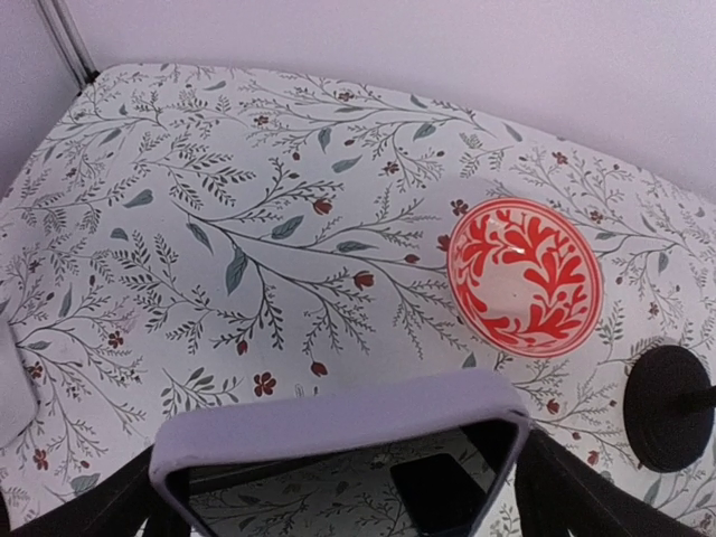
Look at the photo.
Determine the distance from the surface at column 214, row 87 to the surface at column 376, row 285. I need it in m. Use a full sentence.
The actual distance between the surface at column 214, row 87 and the surface at column 376, row 285 is close to 0.301 meters.

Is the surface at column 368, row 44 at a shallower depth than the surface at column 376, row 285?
no

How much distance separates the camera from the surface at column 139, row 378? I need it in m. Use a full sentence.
Relative to the camera, the surface at column 139, row 378 sits at a depth of 0.244 meters.

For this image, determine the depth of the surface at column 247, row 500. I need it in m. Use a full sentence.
Along the camera's viewing axis, the surface at column 247, row 500 is 0.065 meters out.

